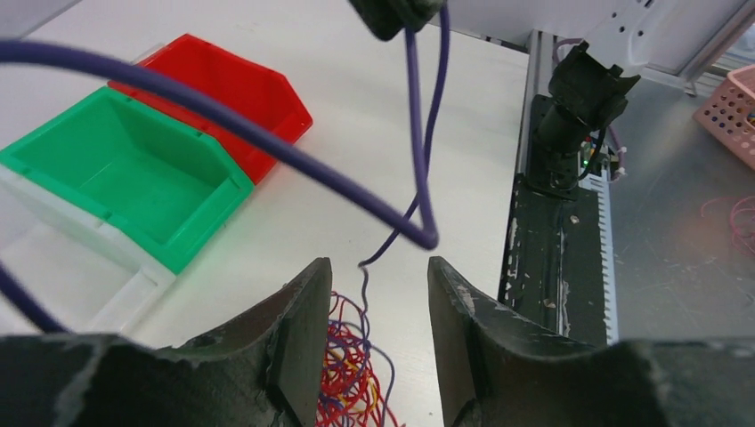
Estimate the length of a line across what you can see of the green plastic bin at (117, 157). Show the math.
Physical size ~ 18.4 cm
Edges: (55, 118), (222, 223)
Size in pixels = sqrt((222 - 55)**2 + (223 - 118)**2) = 197 px
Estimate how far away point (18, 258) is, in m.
0.365
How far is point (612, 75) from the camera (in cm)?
41.9
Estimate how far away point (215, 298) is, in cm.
37.2
